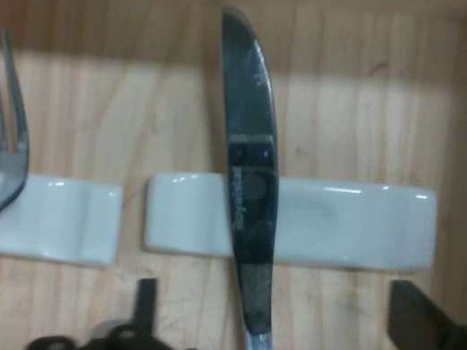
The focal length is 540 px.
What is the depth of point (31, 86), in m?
0.235
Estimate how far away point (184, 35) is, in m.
0.232
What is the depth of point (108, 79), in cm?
23.4
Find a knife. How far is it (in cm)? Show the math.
Location: (247, 95)
Endpoints: (229, 196), (277, 194)
Size in pixels = √((277 - 229)² + (196 - 194)²) = 48 px
True size ≈ 2.0 cm
Distance from the camera = focal length × true size / size in pixels = 540 × 2.0 / 48 = 22.5 cm
